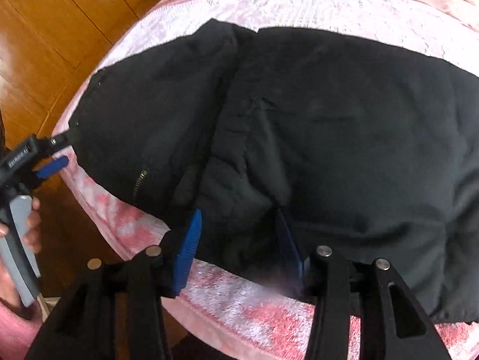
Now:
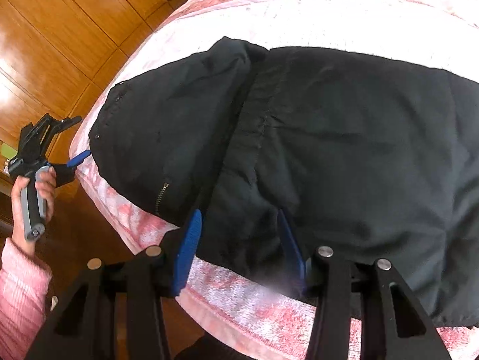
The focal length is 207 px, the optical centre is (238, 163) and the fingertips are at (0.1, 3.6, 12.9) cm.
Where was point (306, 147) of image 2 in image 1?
[298, 133]
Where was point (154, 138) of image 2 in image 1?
[135, 124]
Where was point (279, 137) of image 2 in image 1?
[269, 122]
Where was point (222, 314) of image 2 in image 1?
[206, 314]
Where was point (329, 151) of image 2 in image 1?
[323, 137]
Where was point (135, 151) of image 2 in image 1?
[115, 138]
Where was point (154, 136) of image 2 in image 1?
[134, 122]
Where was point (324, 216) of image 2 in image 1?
[319, 208]
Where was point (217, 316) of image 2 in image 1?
[201, 316]
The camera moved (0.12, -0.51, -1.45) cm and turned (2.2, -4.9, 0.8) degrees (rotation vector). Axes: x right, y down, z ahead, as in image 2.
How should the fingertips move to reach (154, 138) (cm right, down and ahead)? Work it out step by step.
Match in image 1: (135, 124)
Lens distortion: too large to triangulate
Depth: about 22.8 cm
Right of the camera: about -9.8 cm
Down from the camera: about -2.9 cm
From the fingertips = (right, down, depth) - fingertips = (-9.8, -2.9, 22.8) - (0.1, 3.6, 12.9) = (-9.9, -6.5, 9.9) cm
Between the fingers? no
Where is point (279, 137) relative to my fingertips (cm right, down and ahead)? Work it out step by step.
Match in image 1: (269, 122)
Lens distortion: small
Without the rotation = (269, 122) rotated by (-2.2, 4.9, -0.8) degrees = (287, 129)
Shift in x = 287 - 279 = 8 px, too small to triangulate
Depth: about 15.3 cm
Right of the camera = (x - centre x) * depth / focal length = (279 - 238) * 15.3 / 207 = 3.0 cm
Down from the camera = (y - centre y) * depth / focal length = (137 - 163) * 15.3 / 207 = -1.9 cm
From the fingertips = (right, down, depth) - fingertips = (3.0, -1.9, 15.3) - (0.1, 3.6, 12.9) = (2.9, -5.5, 2.4) cm
Between the fingers? no
